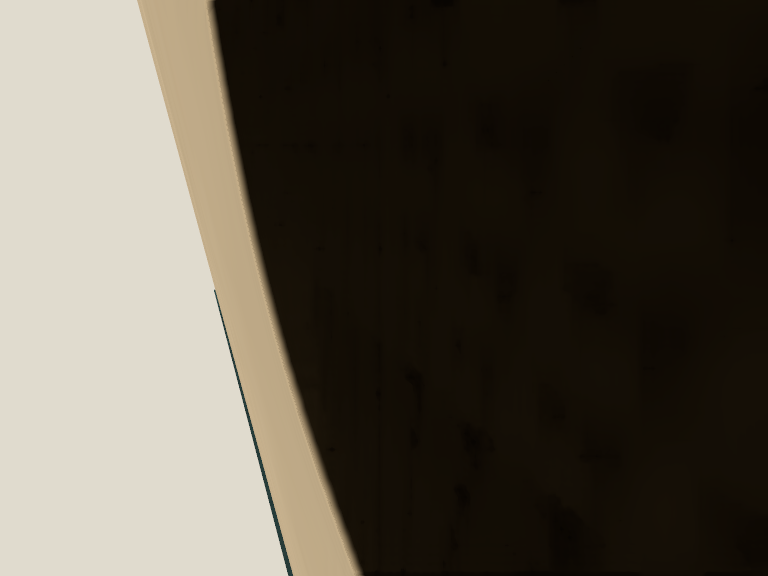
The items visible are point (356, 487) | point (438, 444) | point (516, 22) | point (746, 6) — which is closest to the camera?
point (746, 6)

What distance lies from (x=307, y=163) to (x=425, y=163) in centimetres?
13.9

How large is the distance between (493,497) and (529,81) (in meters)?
0.157

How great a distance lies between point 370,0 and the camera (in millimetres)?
120

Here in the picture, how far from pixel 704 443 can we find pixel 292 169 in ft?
0.929

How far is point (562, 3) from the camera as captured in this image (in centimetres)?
6.6

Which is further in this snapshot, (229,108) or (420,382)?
(229,108)

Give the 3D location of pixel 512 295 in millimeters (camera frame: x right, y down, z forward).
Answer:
(43, 3, 95)

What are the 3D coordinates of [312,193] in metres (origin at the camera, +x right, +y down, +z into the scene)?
(-0.057, -0.076, 0.227)

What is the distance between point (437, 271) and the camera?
0.404 ft

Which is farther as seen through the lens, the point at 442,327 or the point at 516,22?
the point at 442,327

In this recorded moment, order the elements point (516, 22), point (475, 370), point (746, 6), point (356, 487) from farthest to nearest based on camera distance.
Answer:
1. point (356, 487)
2. point (475, 370)
3. point (516, 22)
4. point (746, 6)

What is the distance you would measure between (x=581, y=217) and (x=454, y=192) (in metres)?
0.044

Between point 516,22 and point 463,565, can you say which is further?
point 463,565

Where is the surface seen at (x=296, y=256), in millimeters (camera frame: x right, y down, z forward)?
(-96, -34, 310)

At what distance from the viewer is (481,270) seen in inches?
4.06

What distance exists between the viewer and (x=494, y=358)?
10.7 centimetres

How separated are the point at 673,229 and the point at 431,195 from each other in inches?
2.93

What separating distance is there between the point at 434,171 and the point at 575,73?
5.1 cm

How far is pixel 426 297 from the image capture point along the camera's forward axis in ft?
0.439

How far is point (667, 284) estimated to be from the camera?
62mm

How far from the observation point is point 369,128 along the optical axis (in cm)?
14.1

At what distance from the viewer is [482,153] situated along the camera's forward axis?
9.2 centimetres
